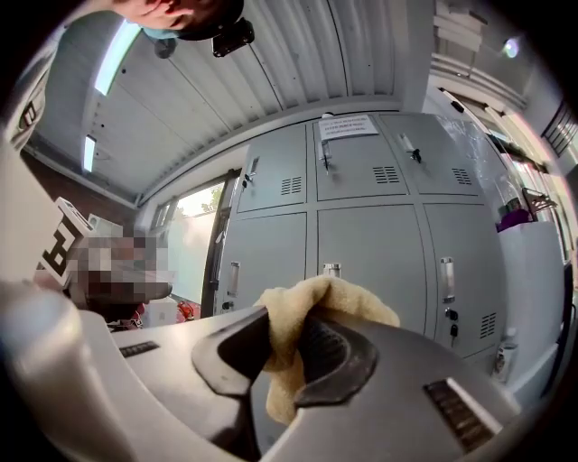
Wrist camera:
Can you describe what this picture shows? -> A gripper with dark jaws holds a pale yellow cloth in front of a bank of grey metal lockers, in a room with a ribbed ceiling and bright strip lights.
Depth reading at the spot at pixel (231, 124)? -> 135.7 cm
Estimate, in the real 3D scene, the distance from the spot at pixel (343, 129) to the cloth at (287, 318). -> 61.6 cm
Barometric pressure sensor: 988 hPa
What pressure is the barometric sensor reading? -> 988 hPa
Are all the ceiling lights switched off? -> No, they are lit.
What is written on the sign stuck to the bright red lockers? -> The lockers are grey, not red, and the sign's writing is too blurry to read.
